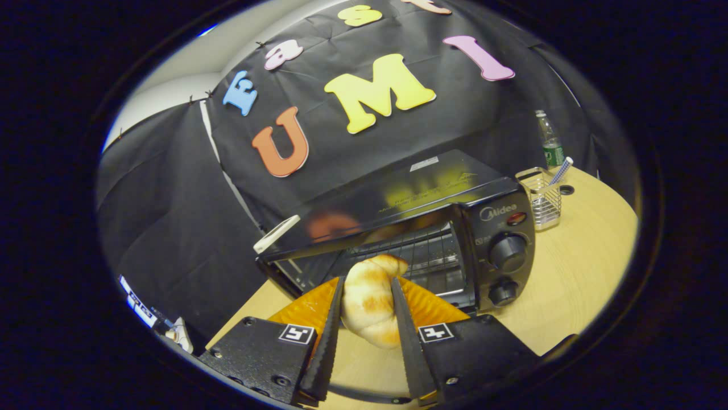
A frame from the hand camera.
The spot at pixel column 261, row 153 sits 30 inches from the camera.
The estimated depth of the spot at pixel column 512, row 216 from the camera is 4 inches.
The segment joining the spot at pixel column 353, row 85 and the spot at pixel column 512, row 216 has a length of 28 inches.
